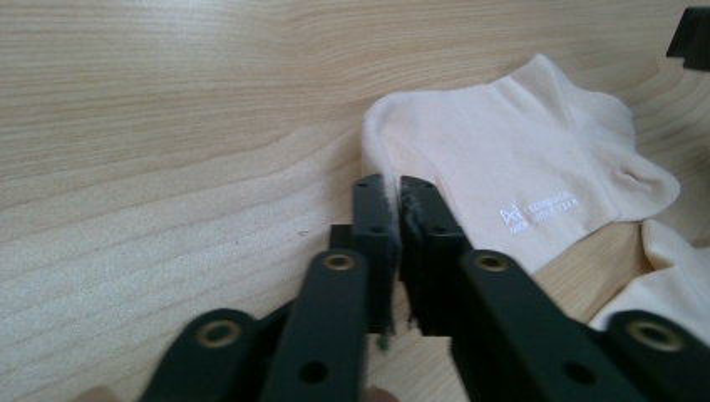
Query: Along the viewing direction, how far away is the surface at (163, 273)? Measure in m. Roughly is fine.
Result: 0.09
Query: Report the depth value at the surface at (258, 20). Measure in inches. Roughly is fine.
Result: 5
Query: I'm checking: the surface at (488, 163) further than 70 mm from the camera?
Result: Yes.
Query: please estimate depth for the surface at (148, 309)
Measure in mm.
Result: 88
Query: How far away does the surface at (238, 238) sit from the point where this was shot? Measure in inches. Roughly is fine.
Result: 4
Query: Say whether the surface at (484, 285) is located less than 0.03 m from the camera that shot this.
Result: No.
